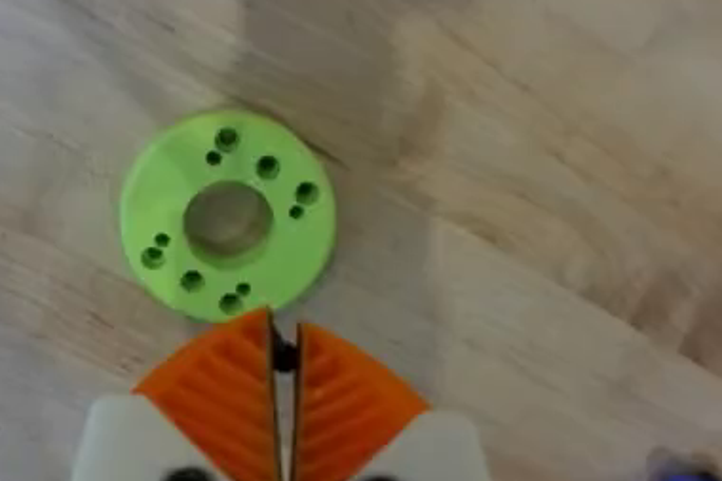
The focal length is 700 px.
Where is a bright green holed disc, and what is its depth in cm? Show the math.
Position in the image: (225, 151)
Endpoints: (122, 238), (331, 189)
Apparent size = √((331 - 122)² + (238 - 189)²) = 215 px
Physical size ≈ 8.7 cm
Distance from the camera = focal length × physical size / apparent size = 700 × 8.7 / 215 = 28.3 cm
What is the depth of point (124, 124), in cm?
28.2
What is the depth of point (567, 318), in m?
0.337
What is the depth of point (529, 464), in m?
0.371
